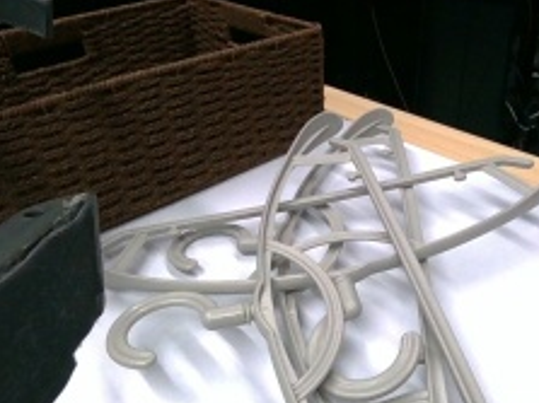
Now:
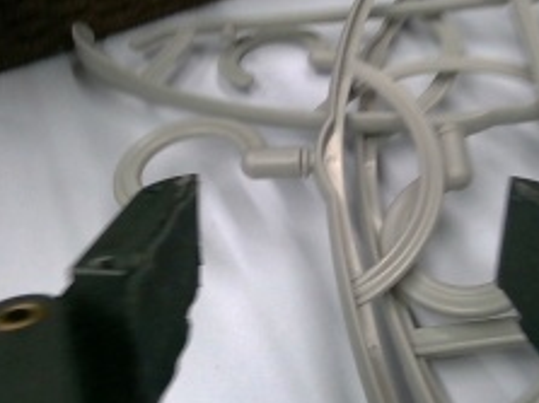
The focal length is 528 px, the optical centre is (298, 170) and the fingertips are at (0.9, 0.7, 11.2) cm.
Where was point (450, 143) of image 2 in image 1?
[344, 288]
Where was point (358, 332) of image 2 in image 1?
out of view
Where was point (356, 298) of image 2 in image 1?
[296, 396]
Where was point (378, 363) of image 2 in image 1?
out of view
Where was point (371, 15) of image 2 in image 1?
[278, 209]
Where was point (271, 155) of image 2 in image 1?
[222, 311]
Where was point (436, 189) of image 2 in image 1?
[338, 318]
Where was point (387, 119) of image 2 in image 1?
[300, 278]
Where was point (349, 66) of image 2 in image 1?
[268, 244]
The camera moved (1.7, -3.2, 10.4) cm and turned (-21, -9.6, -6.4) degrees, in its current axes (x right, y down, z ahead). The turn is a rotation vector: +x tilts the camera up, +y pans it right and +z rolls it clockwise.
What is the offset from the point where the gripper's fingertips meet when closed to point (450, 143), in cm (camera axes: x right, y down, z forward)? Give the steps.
In image 1: (344, 288)
Lens distortion: small
Corrected for the turn = (344, 288) rotated by (21, 9.6, 6.4) degrees = (432, 102)
Disparity in y = 102 - 143 = -41 px
Pixels from centre = 102 - 170 = -68 px
Depth = (focal length × move down - pixels from centre × move ahead) / disparity = (528 × (-3.2) - (-68) × 10.4) / (-41) = (-1689.6 - (-707.2)) / (-41) = -982.4 / (-41) = 24.0 cm
Right of the camera = (x - centre x) × depth / focal length = (450 - 298) × 24.0 / 528 = 6.9 cm
Down from the camera = (y - centre y) × depth / focal length = (143 - 170) × 24.0 / 528 = -1.2 cm
Offset = (right, down, depth) - fingertips = (6.9, -1.2, 24.0) - (0.9, 0.7, 11.2) = (6.0, -1.9, 12.8) cm
If I closed now, would that point be between the fingertips? no
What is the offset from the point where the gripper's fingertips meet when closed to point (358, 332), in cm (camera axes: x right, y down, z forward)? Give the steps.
In image 1: out of view, so can't triangulate
Estimated depth ≈ 19.2 cm
Right of the camera = (x - centre x) × depth / focal length = (358 - 298) × 19.2 / 528 = 2.2 cm
Down from the camera = (y - centre y) × depth / focal length = (332 - 170) × 19.2 / 528 = 5.9 cm
Offset = (right, down, depth) - fingertips = (2.2, 5.9, 19.2) - (0.9, 0.7, 11.2) = (1.3, 5.2, 8.0) cm
If I closed now, would that point be between the fingertips? no
